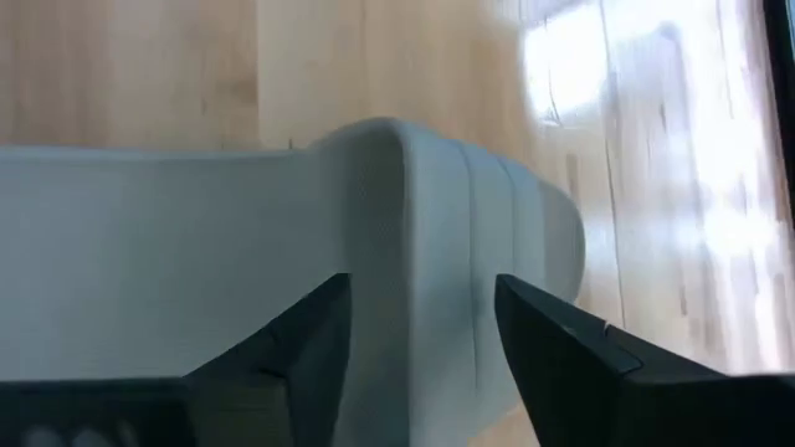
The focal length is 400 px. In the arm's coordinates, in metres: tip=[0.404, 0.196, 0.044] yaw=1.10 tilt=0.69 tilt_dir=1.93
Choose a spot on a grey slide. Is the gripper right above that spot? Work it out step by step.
Grey slide: pixel (167, 246)
Where the gripper would land: (434, 291)
Gap right in the image ~ -0.064 m
Gap up in the image ~ 0.012 m
Image right, in the arm's axes = (cos(yaw), sin(yaw)) = (cos(1.10), sin(1.10)) = (0.454, 0.891)
Image up, in the arm's axes = (-sin(yaw), cos(yaw)) = (-0.891, 0.454)
Move = gap right * image right + gap up * image up = -0.064 * (0.454, 0.891) + 0.012 * (-0.891, 0.454) = (-0.040, -0.052) m
Goal = tip + move = (0.404, 0.196) + (-0.040, -0.052) = (0.364, 0.144) m
Length of the move = sqrt((-0.040)**2 + (-0.052)**2) = 0.066 m
Lined up (within 0.02 m)? 0.066 >= 0.02, so no
